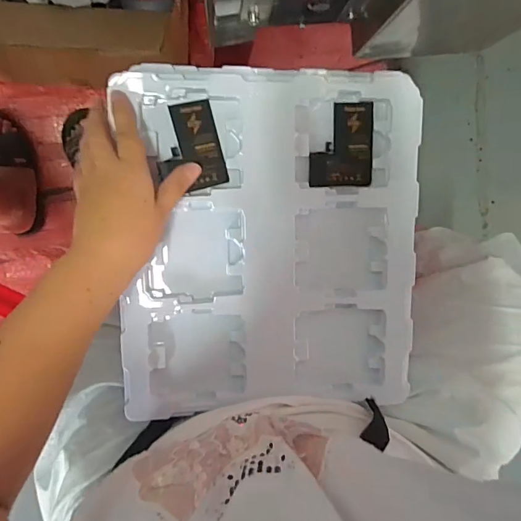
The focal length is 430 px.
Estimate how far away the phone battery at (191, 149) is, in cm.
37.9
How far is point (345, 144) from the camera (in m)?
0.398
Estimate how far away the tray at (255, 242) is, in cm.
40.5
